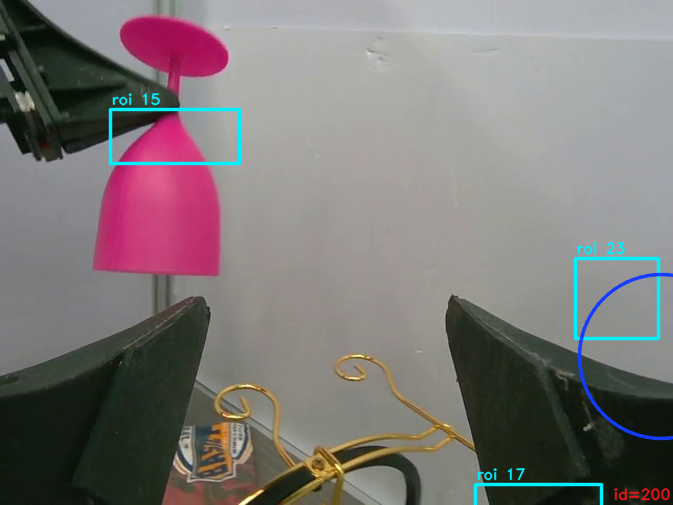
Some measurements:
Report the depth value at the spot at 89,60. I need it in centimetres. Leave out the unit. 26
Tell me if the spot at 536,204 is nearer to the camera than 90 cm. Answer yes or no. yes
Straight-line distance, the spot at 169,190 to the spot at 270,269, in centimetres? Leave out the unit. 36
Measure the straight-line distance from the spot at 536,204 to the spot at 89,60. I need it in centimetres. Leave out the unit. 39
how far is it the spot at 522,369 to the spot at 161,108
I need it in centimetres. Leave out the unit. 28
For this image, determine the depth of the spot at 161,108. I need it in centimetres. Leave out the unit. 28
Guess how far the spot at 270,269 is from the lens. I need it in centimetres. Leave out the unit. 62
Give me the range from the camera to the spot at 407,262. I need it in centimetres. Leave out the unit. 49
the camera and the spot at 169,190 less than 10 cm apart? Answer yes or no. no
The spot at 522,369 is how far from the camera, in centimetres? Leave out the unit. 9
